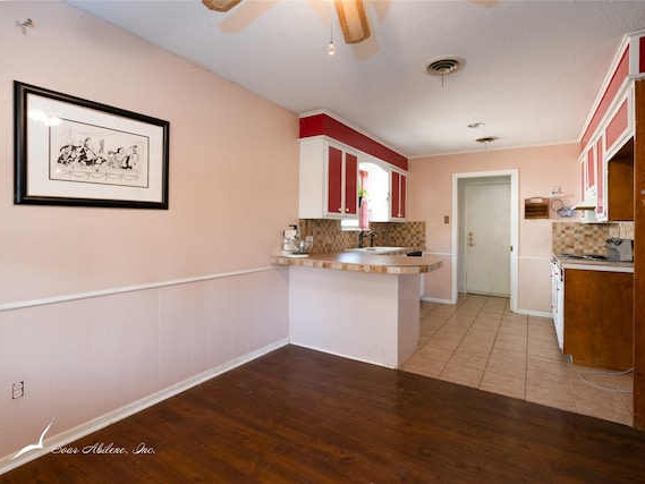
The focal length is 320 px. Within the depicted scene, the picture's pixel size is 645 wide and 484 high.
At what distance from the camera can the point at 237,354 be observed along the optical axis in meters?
2.84

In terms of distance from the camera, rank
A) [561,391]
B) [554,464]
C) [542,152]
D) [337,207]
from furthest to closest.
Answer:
[542,152], [337,207], [561,391], [554,464]

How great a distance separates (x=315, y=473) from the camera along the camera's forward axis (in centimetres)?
159

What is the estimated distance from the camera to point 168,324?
2321mm

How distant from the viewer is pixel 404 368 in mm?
2756

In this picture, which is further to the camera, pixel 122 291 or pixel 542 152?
pixel 542 152

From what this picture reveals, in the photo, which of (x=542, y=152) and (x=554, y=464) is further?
(x=542, y=152)

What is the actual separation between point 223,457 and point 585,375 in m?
2.81

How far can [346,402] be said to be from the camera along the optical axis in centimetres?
222

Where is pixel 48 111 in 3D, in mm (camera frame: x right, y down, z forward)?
(-1436, -683, 1741)

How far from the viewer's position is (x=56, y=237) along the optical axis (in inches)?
70.2

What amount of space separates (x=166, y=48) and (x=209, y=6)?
1075mm

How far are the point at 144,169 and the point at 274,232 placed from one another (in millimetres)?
1318

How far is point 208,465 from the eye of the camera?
166 centimetres

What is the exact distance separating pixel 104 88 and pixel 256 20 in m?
0.98

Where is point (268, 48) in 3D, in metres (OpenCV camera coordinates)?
(-0.36, -1.30, 2.19)

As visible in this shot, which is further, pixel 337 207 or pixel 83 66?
pixel 337 207

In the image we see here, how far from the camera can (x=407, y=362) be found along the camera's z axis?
289 centimetres

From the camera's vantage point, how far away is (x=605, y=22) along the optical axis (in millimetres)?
1825

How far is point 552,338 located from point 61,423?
430 cm

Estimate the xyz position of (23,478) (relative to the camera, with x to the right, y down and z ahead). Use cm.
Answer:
(-142, 112, 158)

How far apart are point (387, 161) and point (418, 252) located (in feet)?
4.82

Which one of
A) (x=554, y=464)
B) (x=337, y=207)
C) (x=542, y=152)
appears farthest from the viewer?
(x=542, y=152)
